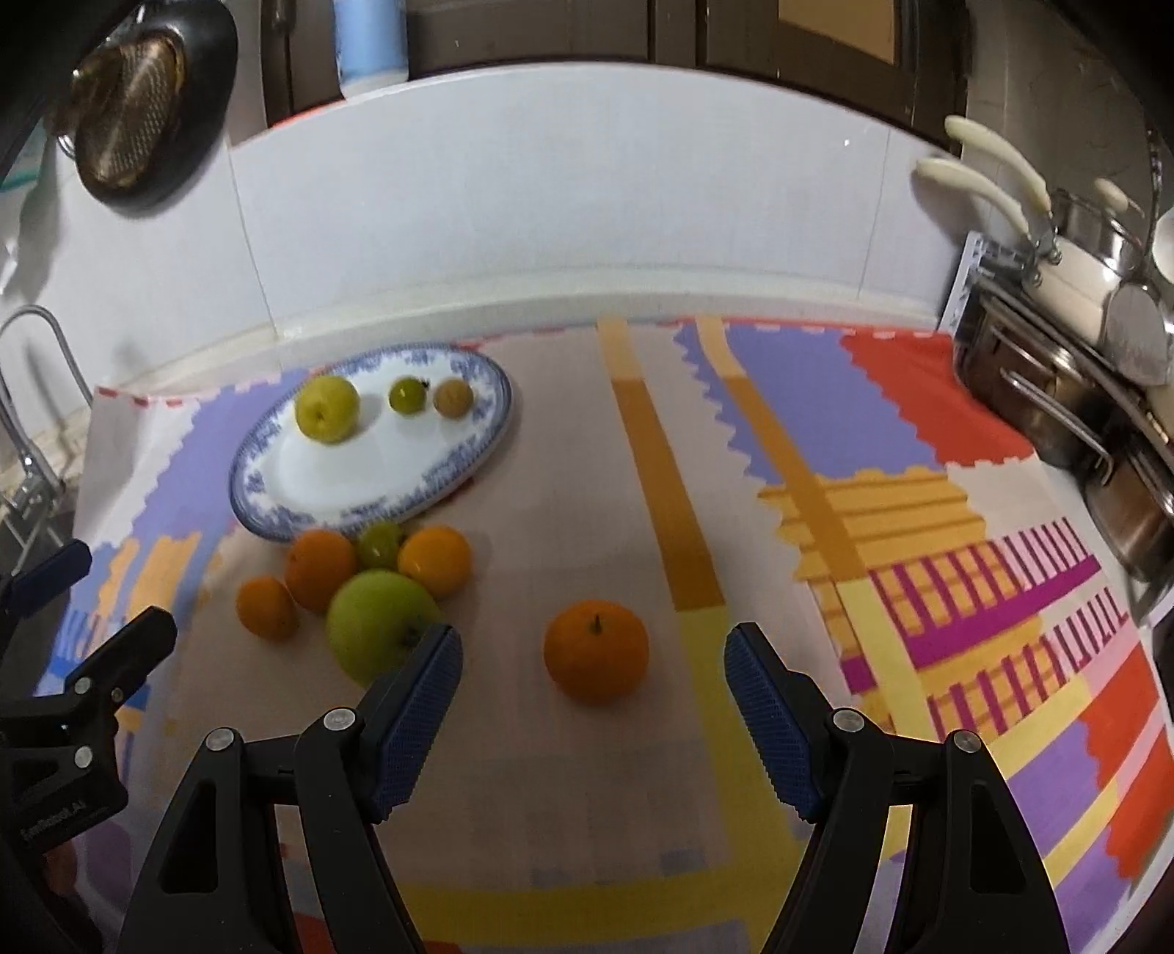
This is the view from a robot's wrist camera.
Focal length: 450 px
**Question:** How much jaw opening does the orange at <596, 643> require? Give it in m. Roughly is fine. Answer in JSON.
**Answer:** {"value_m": 0.04}

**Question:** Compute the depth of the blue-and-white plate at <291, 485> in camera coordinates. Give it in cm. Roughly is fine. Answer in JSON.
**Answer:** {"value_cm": 26}

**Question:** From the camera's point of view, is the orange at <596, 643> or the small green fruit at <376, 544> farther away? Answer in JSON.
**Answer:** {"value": "small green fruit"}

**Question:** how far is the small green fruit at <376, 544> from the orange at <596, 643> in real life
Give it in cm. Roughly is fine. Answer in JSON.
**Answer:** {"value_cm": 12}

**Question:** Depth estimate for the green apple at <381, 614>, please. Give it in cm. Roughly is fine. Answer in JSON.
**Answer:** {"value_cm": 15}

